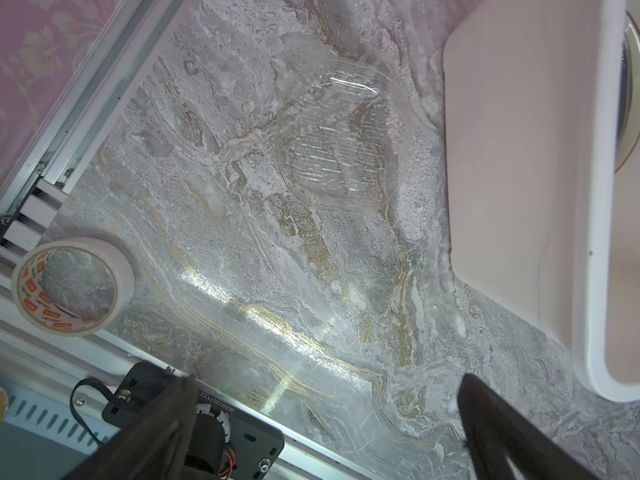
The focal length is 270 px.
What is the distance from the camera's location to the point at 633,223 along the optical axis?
299 mm

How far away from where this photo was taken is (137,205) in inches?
11.01

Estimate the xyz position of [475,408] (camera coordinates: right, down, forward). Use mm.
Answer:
(48, 49, 83)

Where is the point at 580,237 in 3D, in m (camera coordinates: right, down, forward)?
(0.158, -0.001, 0.159)

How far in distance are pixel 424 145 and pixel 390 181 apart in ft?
0.186

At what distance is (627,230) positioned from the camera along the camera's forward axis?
0.998 feet

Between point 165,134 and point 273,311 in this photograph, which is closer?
point 165,134

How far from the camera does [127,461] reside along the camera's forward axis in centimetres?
6.6

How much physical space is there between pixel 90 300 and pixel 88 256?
0.043 meters

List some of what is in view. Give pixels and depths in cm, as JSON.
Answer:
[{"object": "tape roll", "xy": [71, 286], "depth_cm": 28.3}]

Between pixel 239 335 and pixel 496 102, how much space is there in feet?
1.108

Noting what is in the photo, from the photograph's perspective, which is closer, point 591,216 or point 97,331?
point 591,216

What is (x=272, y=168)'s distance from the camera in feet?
0.962

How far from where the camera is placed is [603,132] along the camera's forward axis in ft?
0.471

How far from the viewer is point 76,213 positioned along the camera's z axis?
27.3 centimetres

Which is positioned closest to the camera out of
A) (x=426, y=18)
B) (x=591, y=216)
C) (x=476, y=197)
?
(x=591, y=216)

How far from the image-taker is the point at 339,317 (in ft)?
1.095

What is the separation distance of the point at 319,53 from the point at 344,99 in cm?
5.0
